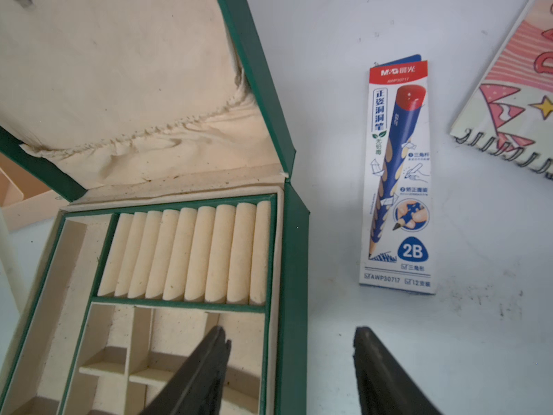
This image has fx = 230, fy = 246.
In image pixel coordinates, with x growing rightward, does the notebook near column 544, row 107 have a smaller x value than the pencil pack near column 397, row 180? no
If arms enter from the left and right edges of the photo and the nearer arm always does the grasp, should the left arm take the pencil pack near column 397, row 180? no
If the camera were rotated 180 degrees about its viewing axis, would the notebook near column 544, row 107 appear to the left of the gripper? yes
